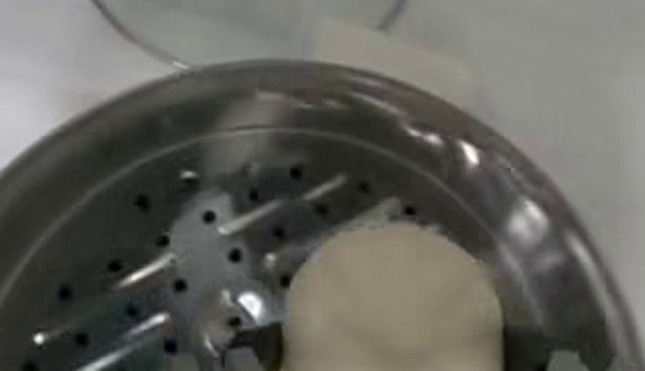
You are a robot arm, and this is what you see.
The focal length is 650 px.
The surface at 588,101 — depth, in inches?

The camera is 21.0in from the surface at 588,101.

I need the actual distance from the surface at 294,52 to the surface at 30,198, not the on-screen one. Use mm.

That's roughly 284mm.

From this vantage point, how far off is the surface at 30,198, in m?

Its depth is about 0.262m.

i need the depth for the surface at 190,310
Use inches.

It's 12.3in away.

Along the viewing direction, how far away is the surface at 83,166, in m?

About 0.281m.

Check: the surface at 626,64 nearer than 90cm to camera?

yes

